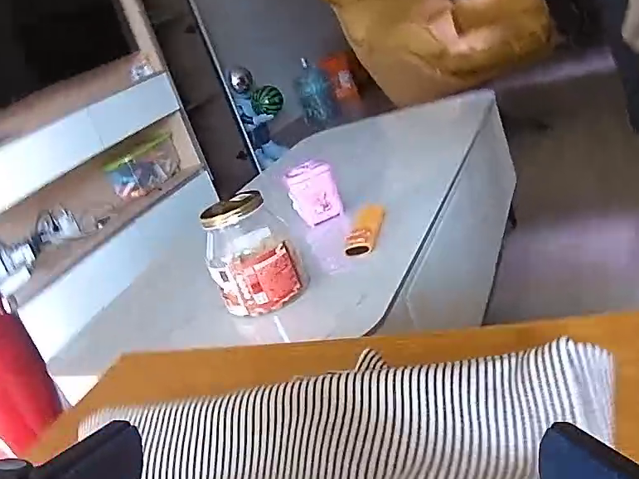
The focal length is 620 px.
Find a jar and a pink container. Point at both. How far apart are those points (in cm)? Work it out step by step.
Jar: at (254, 267), depth: about 75.5 cm
Pink container: at (313, 192), depth: about 99.9 cm
Gap across the image: about 14.3 cm
Depth gap = 99.9 - 75.5 = 24.4 cm
Total distance = sqrt(gap across the image^2 + depth gap^2) = sqrt(14.3^2 + 24.4^2) = 28.3 cm
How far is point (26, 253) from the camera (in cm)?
221.8
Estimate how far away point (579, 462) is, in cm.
10.7
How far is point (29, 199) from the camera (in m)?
2.284
